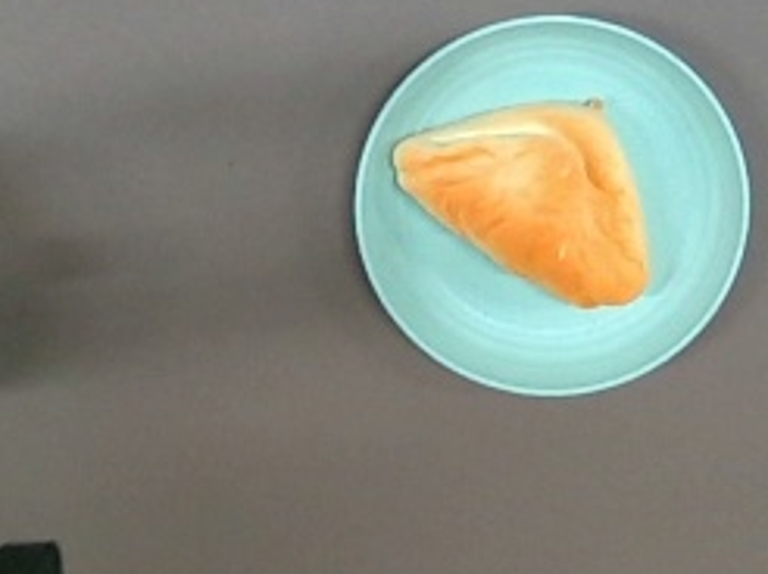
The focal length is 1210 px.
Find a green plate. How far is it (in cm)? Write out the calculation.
Pixel: (697, 148)
Endpoints: (354, 205), (750, 205)
Size in pixels = 750 - 354 = 396 px
Real size ~ 20.4 cm
Distance = focal length * real size / size in pixels = 1210 * 20.4 / 396 = 62.3 cm
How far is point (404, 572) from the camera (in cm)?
67.3
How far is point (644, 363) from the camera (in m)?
0.64
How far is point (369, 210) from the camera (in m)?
0.62
